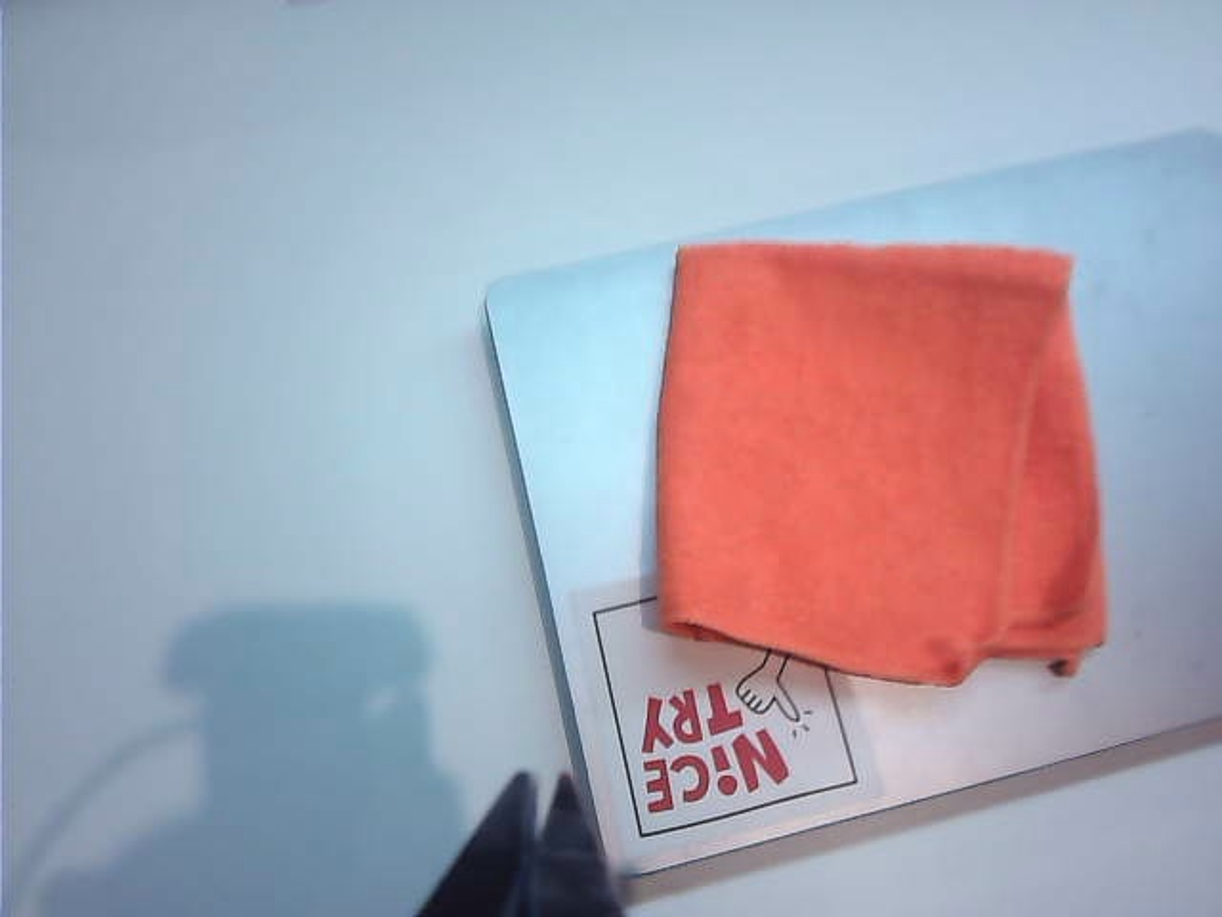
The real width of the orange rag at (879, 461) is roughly 0.16 m.
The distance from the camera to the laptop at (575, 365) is 0.34 m.
